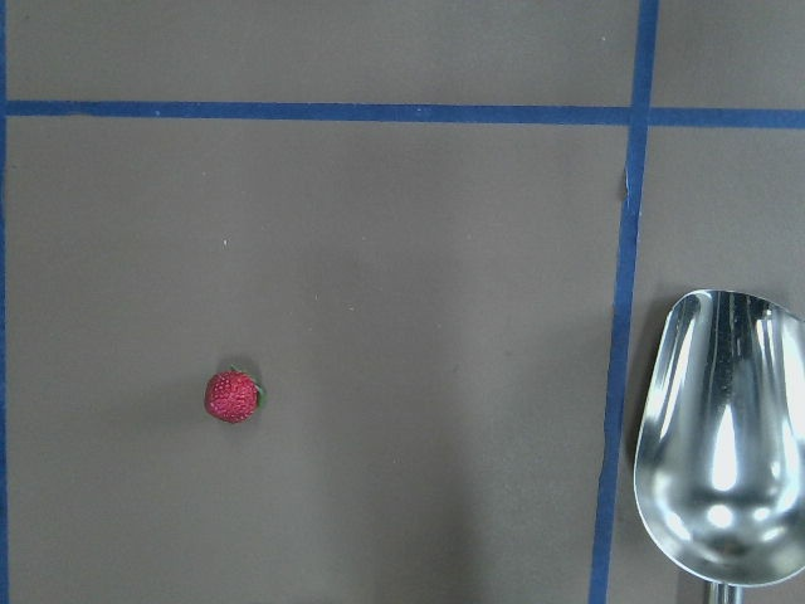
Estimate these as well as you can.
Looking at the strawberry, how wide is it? 3.2 cm
